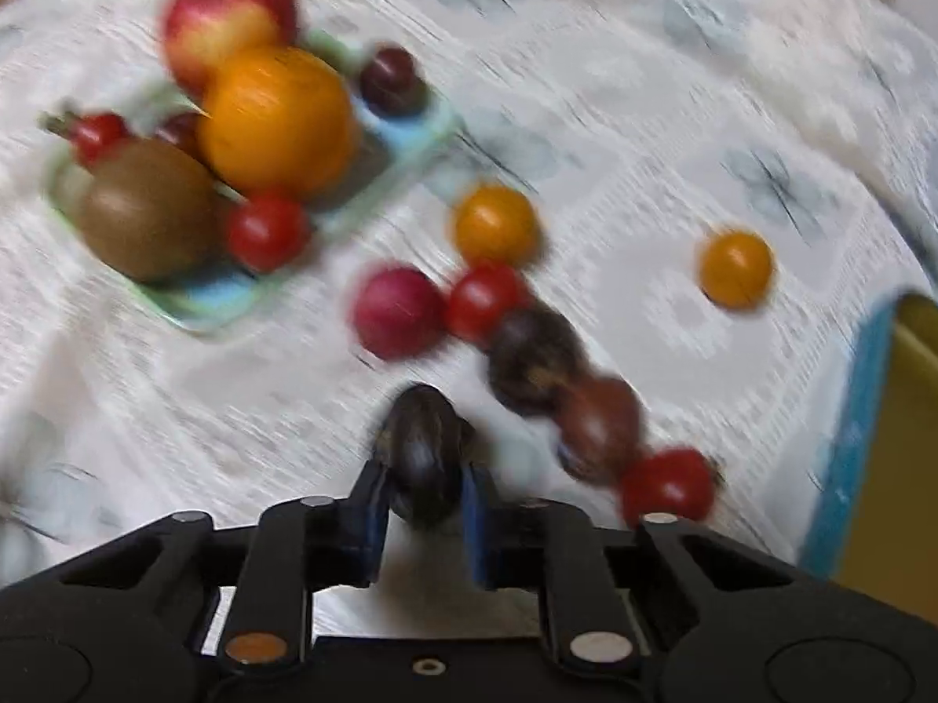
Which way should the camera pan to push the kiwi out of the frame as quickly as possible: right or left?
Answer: right
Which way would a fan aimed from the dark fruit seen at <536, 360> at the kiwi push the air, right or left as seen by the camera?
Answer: left
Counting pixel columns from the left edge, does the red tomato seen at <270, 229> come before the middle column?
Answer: yes
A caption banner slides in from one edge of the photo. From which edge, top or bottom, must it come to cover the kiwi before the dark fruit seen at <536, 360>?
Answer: top
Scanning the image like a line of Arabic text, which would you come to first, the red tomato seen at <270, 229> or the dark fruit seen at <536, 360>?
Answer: the dark fruit
